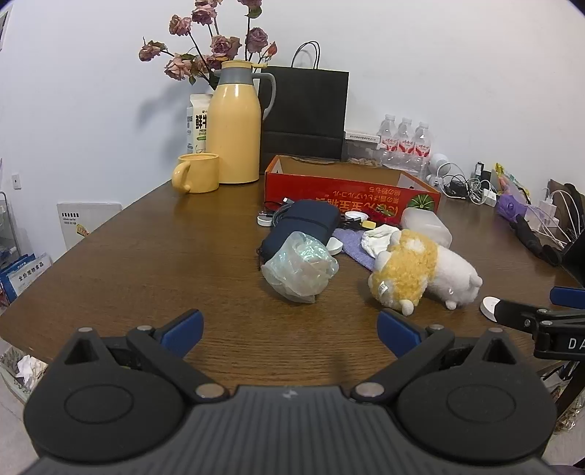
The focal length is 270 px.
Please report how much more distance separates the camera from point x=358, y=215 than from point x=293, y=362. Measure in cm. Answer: 24.7 cm
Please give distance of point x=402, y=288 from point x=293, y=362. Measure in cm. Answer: 11.5 cm
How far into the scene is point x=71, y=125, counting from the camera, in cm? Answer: 77.9 cm
